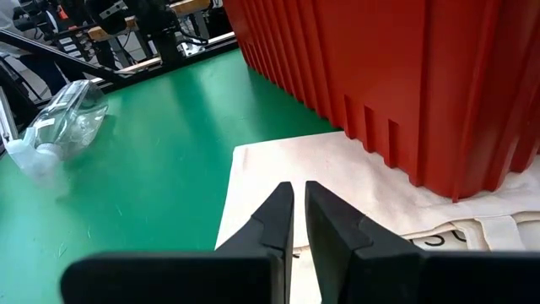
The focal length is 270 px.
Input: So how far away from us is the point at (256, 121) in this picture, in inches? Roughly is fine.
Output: 17 inches.
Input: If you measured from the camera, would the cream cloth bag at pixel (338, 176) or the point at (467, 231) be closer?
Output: The point at (467, 231).
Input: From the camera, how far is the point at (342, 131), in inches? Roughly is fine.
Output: 14 inches.
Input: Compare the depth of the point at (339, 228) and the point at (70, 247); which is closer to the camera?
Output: The point at (339, 228).
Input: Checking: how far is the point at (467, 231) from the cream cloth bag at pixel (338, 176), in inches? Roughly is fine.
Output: 5 inches.
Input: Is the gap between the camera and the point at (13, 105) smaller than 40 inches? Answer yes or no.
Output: Yes.
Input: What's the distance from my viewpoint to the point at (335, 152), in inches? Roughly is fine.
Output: 13 inches.
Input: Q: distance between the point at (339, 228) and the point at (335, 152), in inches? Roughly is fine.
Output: 10 inches.
